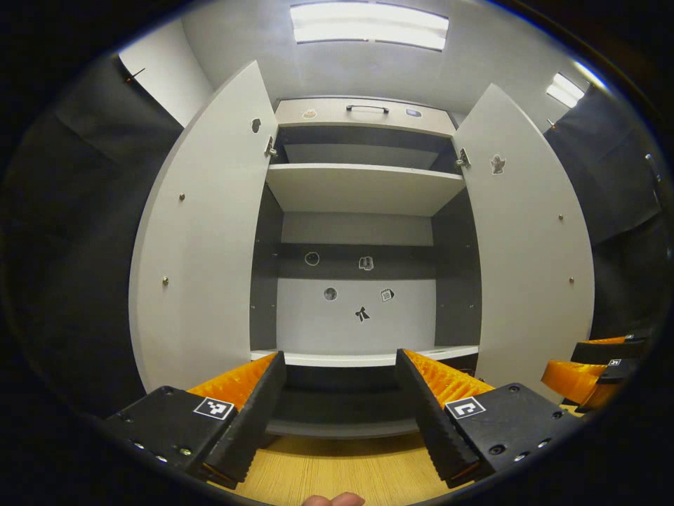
<question>Looking at this photo, what's the depth of the double-door shoe cabinet at <358, 231>?</question>
<answer>Somewhere near 625 mm.</answer>
<question>how far the double-door shoe cabinet at <358, 231> from pixel <528, 311></question>
<answer>About 486 mm.</answer>
<question>What's the range from the camera to pixel <444, 190>?</question>
<answer>I'd say 453 mm.</answer>
<question>Estimate, in the real 3D scene, the distance from pixel <370, 118> to pixel <275, 154>.</question>
<answer>Somewhere around 226 mm.</answer>
<question>Which object has the greater depth, pixel <188, 189> or pixel <401, 243>?</question>
<answer>The more distant is pixel <401, 243>.</answer>
<question>depth of pixel <312, 194></question>
<answer>Approximately 529 mm.</answer>
<question>For this image, determine the depth of pixel <275, 154>.</question>
<answer>It's 435 mm away.</answer>
